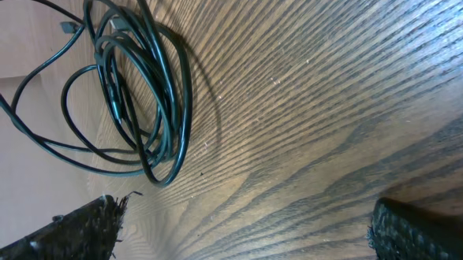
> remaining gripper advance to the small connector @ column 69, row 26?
28.0 cm.
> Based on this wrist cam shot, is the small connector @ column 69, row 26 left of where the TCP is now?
Yes.
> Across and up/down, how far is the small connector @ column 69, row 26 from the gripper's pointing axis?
Left 24.1 cm, up 4.2 cm.
